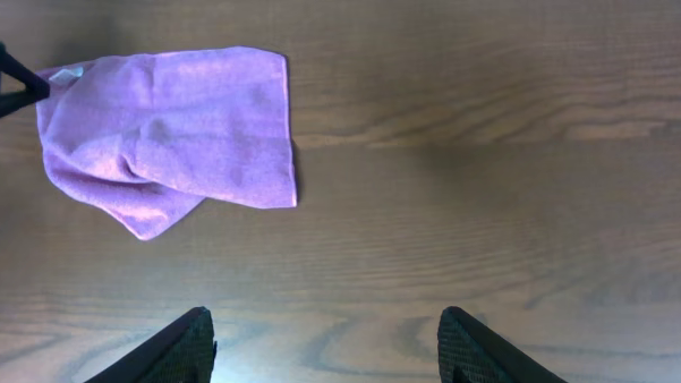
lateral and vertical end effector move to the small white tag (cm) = left by 28.2, then up by 3.0
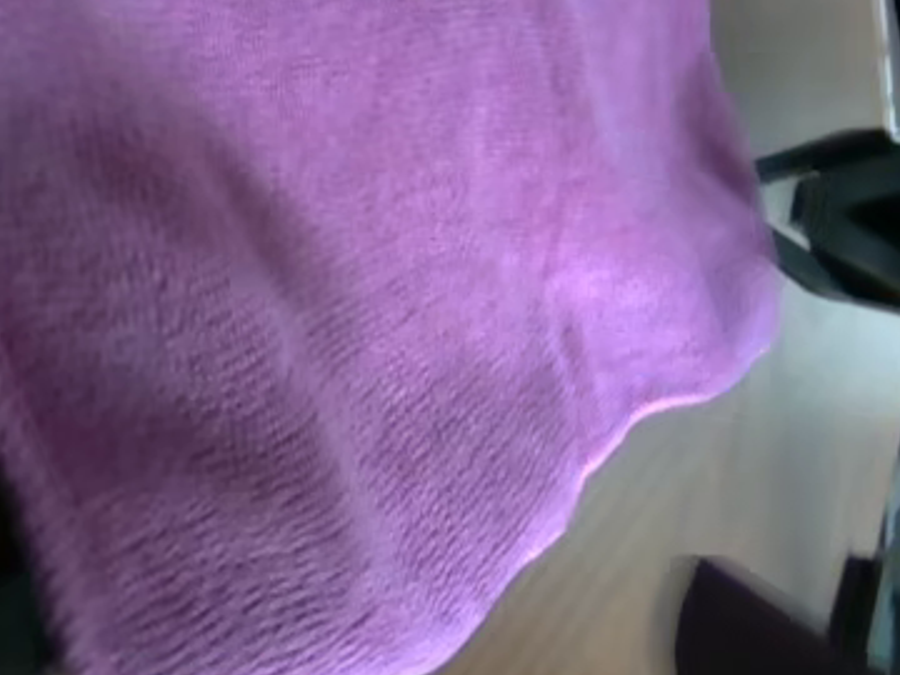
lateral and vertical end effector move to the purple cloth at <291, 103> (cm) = left by 1.0, then up by 4.4
